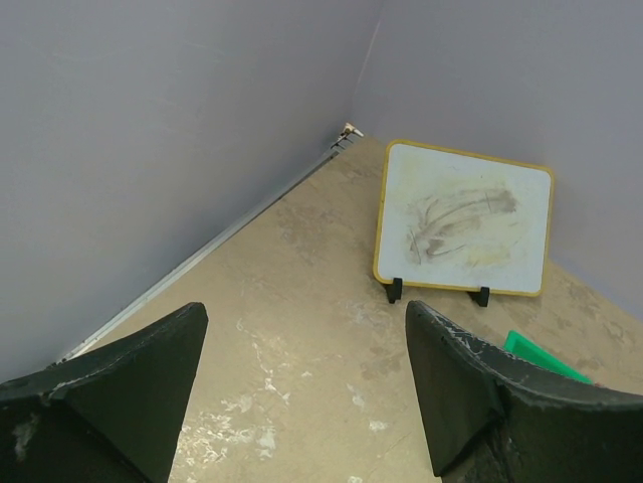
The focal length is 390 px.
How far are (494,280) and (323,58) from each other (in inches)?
16.81

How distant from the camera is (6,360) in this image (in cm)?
41.2

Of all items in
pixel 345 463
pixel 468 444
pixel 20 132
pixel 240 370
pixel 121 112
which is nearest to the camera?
pixel 468 444

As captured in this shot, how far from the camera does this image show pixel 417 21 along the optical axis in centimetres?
62.1

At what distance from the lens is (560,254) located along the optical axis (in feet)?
2.319

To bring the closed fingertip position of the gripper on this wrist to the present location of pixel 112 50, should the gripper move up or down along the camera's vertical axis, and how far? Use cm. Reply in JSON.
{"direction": "up", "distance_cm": 17.5}

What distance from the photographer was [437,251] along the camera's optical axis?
0.587 meters

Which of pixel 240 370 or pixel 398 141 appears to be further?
pixel 398 141

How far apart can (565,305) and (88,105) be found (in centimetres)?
72.5

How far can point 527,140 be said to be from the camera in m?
0.628

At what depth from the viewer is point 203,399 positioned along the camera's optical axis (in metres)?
0.454

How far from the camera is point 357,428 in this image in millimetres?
475

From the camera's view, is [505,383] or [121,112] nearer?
[505,383]

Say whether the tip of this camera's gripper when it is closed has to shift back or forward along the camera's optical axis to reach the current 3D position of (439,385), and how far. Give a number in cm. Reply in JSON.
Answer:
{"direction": "back", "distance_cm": 4.1}

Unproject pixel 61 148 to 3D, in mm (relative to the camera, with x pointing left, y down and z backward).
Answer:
(216, -78, -315)

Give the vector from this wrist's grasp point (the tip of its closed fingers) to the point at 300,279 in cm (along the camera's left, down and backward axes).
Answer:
(2.9, 2.5, -42.7)

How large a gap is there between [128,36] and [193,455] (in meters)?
0.409

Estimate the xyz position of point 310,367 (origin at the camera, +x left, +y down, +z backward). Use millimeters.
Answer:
(20, 158, -504)

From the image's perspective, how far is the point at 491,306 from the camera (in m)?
0.623

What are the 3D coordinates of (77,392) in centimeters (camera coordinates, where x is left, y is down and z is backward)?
(4.4, 2.6, -6.9)

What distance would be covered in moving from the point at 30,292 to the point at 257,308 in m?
0.254

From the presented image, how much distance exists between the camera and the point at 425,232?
0.583 meters

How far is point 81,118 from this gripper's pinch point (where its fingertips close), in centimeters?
28.2

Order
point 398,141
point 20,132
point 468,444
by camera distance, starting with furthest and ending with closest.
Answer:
1. point 398,141
2. point 20,132
3. point 468,444

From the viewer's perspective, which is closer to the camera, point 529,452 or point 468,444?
point 529,452

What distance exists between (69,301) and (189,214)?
17.5 centimetres

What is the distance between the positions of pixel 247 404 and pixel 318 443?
0.096m
